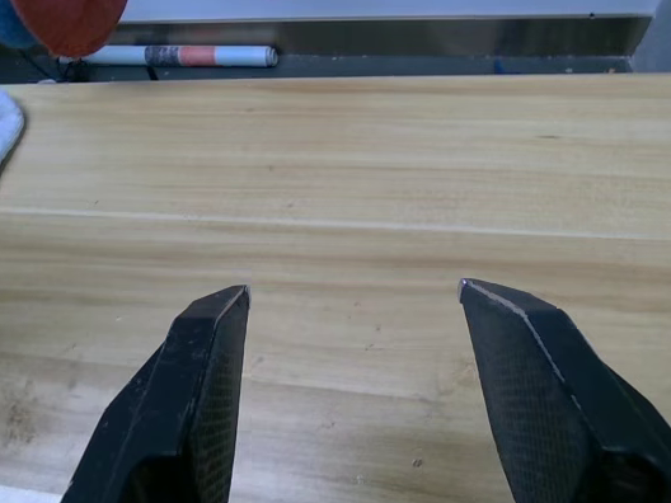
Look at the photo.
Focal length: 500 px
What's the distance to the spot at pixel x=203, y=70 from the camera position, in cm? 127.5 cm
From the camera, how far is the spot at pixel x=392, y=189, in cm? 27.7 cm
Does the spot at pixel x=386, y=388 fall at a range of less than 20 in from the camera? Yes
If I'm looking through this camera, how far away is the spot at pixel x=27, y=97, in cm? 34.2 cm
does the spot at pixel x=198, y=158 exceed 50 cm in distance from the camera No
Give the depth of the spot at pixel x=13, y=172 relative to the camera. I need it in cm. 31.1 cm
